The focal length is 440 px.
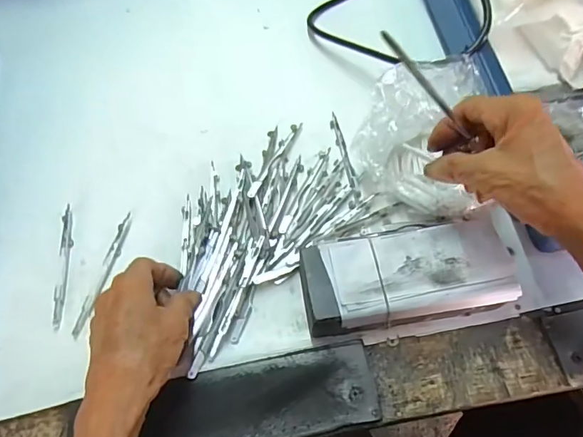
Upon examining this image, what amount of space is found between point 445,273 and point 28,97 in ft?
1.45

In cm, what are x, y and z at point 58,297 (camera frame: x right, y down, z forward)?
(-19.0, 6.4, 36.4)

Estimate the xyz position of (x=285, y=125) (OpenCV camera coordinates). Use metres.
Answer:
(-0.006, -0.095, 0.450)

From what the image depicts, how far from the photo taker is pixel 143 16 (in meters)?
0.56

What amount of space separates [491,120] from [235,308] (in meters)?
0.22

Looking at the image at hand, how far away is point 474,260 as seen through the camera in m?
0.33

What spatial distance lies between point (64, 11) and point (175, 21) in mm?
141

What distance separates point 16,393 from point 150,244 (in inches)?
5.70

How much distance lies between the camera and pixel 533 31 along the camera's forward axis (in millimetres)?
436

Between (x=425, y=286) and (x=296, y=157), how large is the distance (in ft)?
0.60

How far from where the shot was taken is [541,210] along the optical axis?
0.25m

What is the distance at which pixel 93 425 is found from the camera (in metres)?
0.24

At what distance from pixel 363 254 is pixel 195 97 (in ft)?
0.88

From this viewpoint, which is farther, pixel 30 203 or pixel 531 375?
pixel 30 203

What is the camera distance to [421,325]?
347 millimetres

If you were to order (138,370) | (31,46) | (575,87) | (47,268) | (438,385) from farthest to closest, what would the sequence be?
(31,46)
(575,87)
(47,268)
(438,385)
(138,370)

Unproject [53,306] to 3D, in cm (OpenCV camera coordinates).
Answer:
(-19.2, 7.1, 35.9)

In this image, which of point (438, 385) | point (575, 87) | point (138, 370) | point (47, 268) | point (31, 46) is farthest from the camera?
point (31, 46)

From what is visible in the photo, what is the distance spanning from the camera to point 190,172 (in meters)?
0.43

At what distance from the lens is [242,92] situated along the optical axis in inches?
19.32

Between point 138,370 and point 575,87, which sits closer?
point 138,370

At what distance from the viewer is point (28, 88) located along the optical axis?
0.47 m
